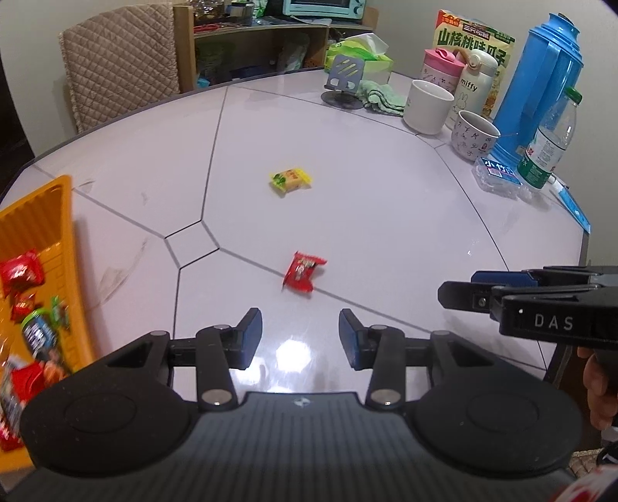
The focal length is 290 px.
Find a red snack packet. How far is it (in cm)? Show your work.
Position in the image: (303, 271)
Edges: (295, 291), (311, 255)
Apparent size = √((311 - 295)² + (291 - 255)²) = 39 px
True size ≈ 3.7 cm
Depth = focal length × true size / apparent size = 290 × 3.7 / 39 = 27.5 cm
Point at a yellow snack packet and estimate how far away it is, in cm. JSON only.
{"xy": [290, 180], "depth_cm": 33.2}
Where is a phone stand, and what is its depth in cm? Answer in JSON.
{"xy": [342, 79], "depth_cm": 47.1}
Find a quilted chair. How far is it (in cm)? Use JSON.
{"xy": [120, 62], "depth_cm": 72.7}
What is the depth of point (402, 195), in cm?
36.0
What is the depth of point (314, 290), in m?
0.263
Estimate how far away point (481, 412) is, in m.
0.046
